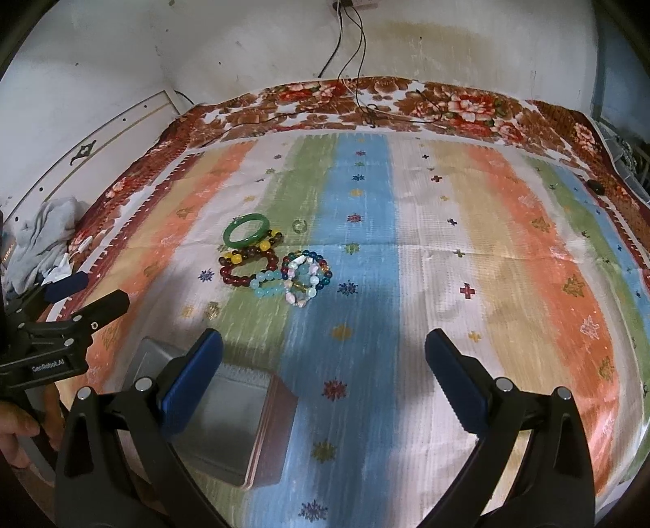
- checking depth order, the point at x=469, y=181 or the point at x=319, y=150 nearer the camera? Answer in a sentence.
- Comparing the point at x=469, y=181 with the point at x=319, y=150, the nearer to the camera is the point at x=469, y=181.
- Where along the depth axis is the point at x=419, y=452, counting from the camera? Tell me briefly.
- The point at x=419, y=452 sits 151 millimetres from the camera.
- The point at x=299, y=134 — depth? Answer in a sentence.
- The range from the camera to the point at x=299, y=134 is 610 millimetres.
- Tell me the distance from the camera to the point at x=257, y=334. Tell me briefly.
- The depth of the point at x=257, y=334 is 255 millimetres.
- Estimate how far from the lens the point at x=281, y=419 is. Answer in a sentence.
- From the lens, the point at x=281, y=419 is about 160 millimetres away.
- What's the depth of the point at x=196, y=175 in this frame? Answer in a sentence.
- In this image, the depth of the point at x=196, y=175 is roughly 539 millimetres.
